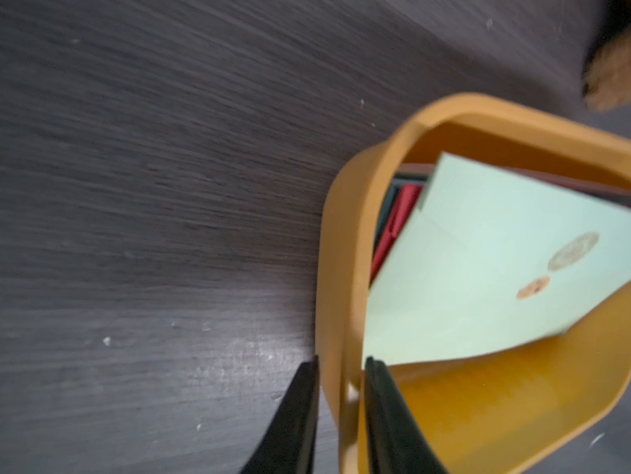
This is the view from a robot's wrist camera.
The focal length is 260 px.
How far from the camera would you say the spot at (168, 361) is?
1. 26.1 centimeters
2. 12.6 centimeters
2
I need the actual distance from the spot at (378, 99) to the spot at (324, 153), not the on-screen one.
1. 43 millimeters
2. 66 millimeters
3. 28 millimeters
1
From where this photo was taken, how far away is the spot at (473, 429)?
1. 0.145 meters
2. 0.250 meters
1
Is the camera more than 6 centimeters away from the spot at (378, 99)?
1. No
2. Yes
2
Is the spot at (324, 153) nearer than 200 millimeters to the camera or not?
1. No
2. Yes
2
